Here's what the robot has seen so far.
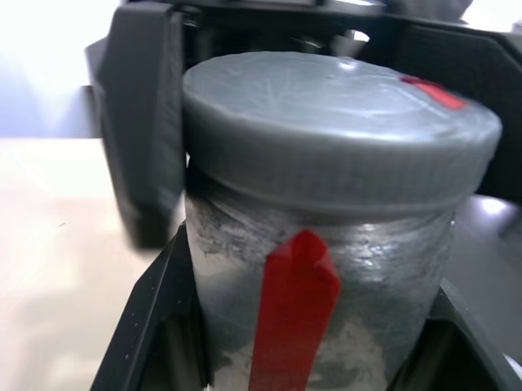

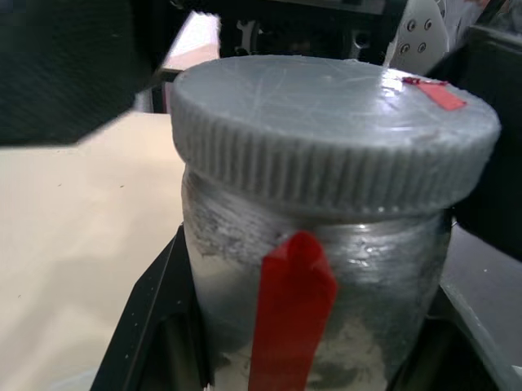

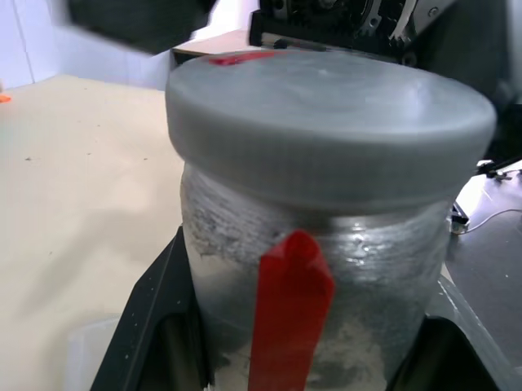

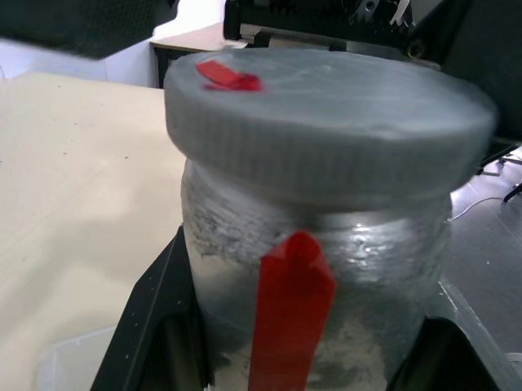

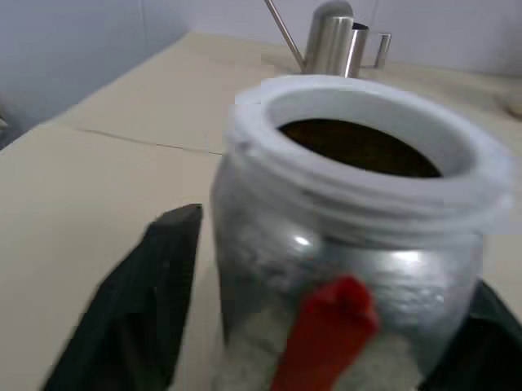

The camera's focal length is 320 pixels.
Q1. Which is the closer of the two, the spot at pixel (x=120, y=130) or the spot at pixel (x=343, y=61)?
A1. spot at pixel (x=120, y=130)

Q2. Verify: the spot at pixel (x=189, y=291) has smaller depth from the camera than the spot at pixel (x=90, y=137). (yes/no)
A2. Yes.

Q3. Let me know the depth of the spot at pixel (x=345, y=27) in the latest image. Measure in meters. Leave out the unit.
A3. 0.414

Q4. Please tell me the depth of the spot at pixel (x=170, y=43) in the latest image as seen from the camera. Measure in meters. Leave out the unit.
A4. 0.651

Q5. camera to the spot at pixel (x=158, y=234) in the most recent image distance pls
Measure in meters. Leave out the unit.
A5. 0.072

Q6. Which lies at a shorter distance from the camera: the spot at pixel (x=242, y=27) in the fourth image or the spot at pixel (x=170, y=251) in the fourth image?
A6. spot at pixel (x=170, y=251) in the fourth image

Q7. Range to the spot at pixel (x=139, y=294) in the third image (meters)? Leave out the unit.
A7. 0.062

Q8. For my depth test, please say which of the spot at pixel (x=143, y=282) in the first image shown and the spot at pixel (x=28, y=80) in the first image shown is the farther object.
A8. spot at pixel (x=28, y=80) in the first image shown

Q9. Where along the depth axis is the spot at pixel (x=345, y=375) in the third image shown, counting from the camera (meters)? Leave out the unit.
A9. 0.061

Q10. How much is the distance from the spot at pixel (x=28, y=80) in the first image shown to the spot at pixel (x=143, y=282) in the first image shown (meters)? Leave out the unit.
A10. 0.996

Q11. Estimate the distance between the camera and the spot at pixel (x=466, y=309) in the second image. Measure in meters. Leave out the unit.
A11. 0.064

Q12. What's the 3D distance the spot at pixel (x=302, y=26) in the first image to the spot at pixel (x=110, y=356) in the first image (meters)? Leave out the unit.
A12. 0.087

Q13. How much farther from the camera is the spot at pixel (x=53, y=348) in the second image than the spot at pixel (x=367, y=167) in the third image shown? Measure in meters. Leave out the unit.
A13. 0.175

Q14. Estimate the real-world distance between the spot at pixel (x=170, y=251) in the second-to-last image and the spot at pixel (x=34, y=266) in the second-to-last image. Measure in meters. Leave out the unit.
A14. 0.264

